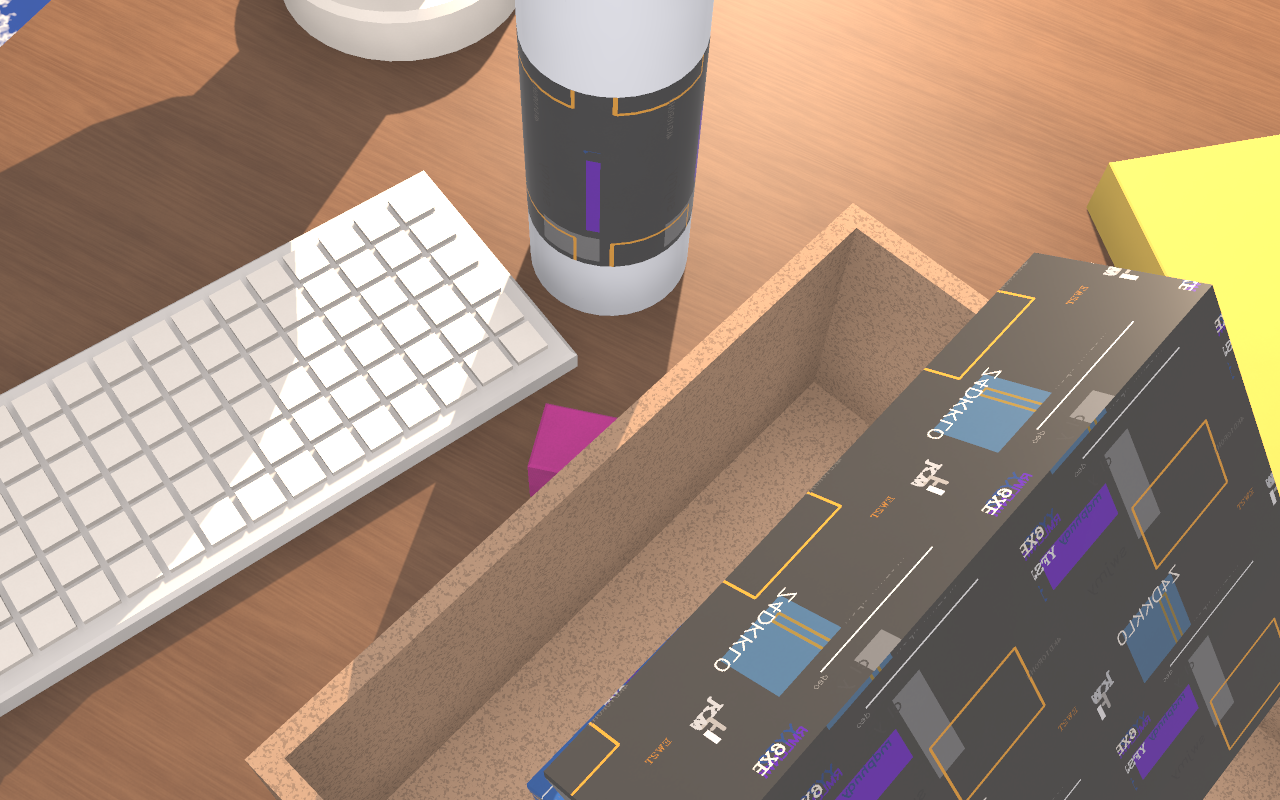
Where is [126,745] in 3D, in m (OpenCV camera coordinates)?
(-0.202, 0.136, 0.546)

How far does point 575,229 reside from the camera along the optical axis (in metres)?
0.600

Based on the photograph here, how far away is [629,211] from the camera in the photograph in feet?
1.921

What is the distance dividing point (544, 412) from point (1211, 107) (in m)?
0.402

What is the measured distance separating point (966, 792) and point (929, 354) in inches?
9.02

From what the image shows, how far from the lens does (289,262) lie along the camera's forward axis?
0.643m

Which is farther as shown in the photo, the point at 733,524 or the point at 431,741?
the point at 733,524

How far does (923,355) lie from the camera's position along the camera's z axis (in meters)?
0.558

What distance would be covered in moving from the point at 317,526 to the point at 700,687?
287mm

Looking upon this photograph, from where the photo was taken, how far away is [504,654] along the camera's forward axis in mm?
534

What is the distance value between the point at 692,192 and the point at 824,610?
0.301m

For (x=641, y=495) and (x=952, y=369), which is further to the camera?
(x=641, y=495)

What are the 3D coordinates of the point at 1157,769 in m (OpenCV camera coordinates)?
(0.155, 0.110, 0.415)

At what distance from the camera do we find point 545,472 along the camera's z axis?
581 millimetres

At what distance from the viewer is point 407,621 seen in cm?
44.9

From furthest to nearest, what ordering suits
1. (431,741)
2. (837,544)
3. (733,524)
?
(733,524), (431,741), (837,544)

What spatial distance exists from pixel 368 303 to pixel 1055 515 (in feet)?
1.204

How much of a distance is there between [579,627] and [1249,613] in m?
0.260

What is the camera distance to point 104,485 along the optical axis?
0.583 m

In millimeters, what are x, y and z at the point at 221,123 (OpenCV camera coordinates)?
(-213, -140, 704)

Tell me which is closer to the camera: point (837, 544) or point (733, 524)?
point (837, 544)

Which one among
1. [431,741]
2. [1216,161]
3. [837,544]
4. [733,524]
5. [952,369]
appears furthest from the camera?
[1216,161]

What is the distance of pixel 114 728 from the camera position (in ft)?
1.803
